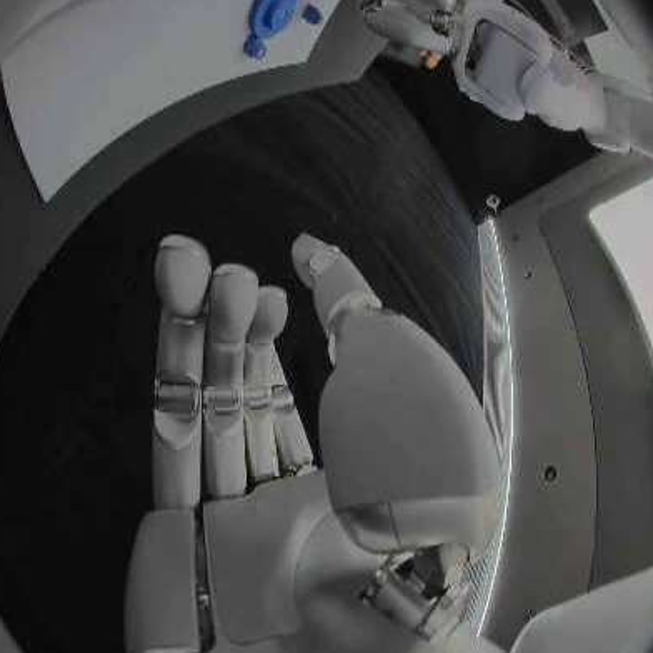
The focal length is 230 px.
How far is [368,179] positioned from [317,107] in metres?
0.451

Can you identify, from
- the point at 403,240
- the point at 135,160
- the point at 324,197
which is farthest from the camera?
the point at 403,240

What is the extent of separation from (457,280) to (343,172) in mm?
1209

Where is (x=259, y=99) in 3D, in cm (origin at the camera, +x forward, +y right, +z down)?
(28.4, -10.3, -29.4)

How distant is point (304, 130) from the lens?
949 millimetres

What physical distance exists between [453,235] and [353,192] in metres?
1.327

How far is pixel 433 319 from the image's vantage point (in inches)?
50.79

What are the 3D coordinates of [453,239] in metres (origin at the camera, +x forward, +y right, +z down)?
(1.846, 1.175, -0.655)

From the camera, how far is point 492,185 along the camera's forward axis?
2.263 metres

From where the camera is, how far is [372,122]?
4.623 feet

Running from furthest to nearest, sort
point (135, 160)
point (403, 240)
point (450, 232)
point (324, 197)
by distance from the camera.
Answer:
point (450, 232) → point (403, 240) → point (324, 197) → point (135, 160)

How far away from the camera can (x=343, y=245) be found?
3.059 ft

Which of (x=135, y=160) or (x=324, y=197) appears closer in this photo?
(x=135, y=160)

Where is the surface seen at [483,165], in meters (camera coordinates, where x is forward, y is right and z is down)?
(2.171, 1.965, -1.623)

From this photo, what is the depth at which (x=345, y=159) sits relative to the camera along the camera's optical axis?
1092mm

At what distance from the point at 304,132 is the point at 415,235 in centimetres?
84.5

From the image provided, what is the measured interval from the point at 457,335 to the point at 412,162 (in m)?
1.193

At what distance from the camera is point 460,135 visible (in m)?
2.099

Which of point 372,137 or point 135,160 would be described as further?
point 372,137

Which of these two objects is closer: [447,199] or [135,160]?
[135,160]

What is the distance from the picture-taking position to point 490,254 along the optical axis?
225.7 centimetres

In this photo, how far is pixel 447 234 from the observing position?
176.0 centimetres

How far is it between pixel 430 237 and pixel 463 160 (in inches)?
66.71
